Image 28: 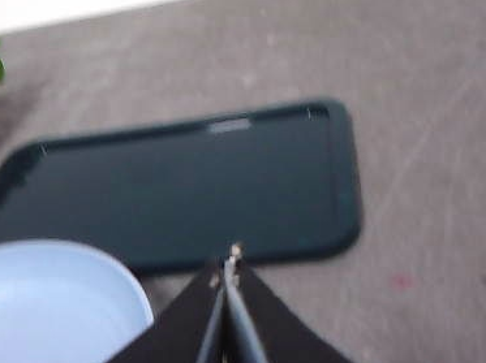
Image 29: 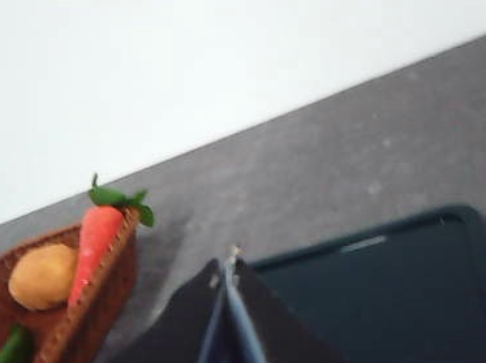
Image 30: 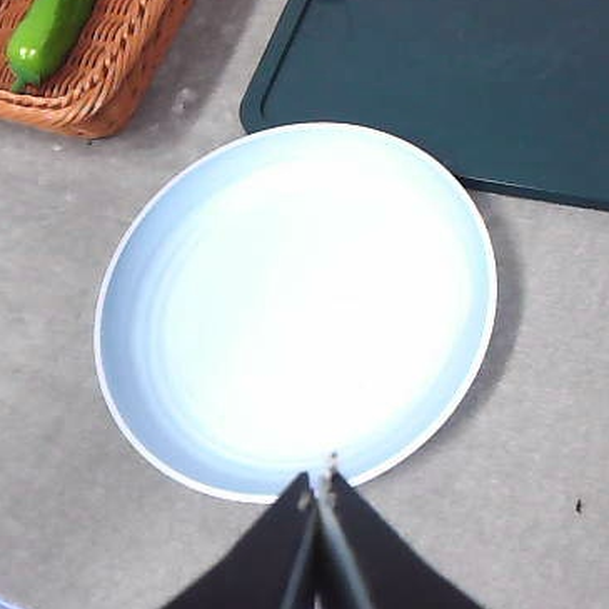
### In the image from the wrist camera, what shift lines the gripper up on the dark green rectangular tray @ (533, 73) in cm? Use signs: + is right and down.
[11.2, -6.2]

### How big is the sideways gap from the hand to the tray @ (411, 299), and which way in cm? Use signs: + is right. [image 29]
12.3

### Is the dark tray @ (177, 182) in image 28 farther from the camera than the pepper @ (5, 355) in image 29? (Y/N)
N

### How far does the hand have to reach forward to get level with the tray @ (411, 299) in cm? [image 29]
22.7

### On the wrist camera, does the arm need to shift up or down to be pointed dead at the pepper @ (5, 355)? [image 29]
down

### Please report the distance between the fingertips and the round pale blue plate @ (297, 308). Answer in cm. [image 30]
26.4

